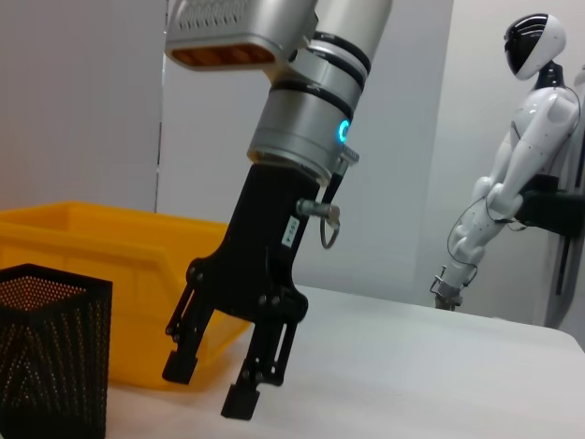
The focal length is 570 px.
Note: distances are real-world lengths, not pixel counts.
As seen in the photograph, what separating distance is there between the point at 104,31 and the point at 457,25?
81.93 inches

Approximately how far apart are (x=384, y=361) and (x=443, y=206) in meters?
2.08

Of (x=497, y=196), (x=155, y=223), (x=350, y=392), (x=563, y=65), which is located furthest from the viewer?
(x=563, y=65)

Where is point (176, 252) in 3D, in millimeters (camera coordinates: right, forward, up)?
(-116, 567, -33)

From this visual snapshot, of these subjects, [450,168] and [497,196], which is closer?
[497,196]

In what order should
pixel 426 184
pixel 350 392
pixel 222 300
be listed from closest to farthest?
pixel 222 300
pixel 350 392
pixel 426 184

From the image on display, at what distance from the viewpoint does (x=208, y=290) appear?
1.115 feet

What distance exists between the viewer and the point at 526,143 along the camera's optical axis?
180.5 centimetres

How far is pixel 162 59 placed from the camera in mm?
851

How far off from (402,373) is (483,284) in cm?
208.0

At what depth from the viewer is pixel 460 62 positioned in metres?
2.48

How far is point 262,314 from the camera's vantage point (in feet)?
1.07

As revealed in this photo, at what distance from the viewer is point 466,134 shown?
8.220ft

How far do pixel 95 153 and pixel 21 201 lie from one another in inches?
5.39

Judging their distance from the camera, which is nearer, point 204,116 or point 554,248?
point 204,116

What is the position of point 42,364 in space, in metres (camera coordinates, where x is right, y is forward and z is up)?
(-0.140, 0.320, -0.081)

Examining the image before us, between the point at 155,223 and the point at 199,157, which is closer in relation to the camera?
the point at 155,223

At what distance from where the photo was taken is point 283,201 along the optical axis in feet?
1.10

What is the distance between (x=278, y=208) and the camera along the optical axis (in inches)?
13.16

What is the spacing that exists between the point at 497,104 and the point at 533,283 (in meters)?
0.77

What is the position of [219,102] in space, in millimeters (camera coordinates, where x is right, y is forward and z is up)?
(-108, 843, 173)

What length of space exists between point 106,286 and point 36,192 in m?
0.30

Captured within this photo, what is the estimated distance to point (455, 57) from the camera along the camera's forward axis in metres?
2.48
